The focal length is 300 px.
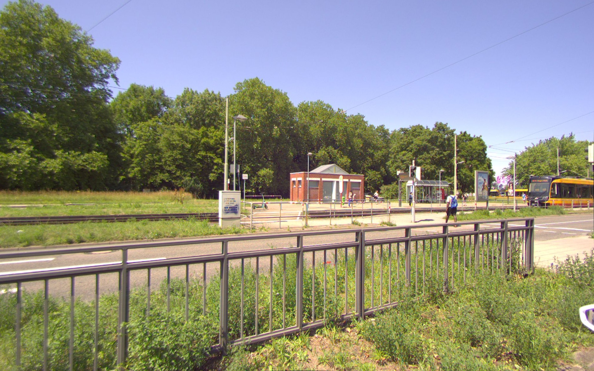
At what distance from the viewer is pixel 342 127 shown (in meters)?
69.0

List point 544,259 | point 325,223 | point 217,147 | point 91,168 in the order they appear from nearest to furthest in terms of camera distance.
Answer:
point 544,259
point 325,223
point 91,168
point 217,147

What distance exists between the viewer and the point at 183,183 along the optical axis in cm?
4695

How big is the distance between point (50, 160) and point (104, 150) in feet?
34.2

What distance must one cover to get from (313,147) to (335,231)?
6122cm

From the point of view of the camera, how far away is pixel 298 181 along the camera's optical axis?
33668 millimetres

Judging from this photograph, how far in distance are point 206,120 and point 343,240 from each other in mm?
56454

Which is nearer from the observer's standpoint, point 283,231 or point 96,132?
point 283,231

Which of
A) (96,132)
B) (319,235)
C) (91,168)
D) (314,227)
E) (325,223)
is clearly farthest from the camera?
(96,132)

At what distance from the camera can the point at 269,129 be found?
2245 inches

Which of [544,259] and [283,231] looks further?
[283,231]

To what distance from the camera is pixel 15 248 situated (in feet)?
25.9

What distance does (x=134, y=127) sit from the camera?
5758 cm

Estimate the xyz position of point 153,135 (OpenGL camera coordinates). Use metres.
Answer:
(-27.31, 9.45, -57.19)

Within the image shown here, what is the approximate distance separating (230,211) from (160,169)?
134ft

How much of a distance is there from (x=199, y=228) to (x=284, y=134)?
48966mm

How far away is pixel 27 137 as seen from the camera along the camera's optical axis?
1278 inches

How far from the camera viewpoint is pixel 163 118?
57.6 meters

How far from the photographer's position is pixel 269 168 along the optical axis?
53419 millimetres

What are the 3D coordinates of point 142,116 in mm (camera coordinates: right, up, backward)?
(-32731, 14223, -63550)

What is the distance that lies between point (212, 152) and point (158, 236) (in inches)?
1675

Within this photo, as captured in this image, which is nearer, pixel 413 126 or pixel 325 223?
pixel 325 223

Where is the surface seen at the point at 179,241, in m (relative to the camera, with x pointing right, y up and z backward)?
(-3.73, -1.60, -9.49)
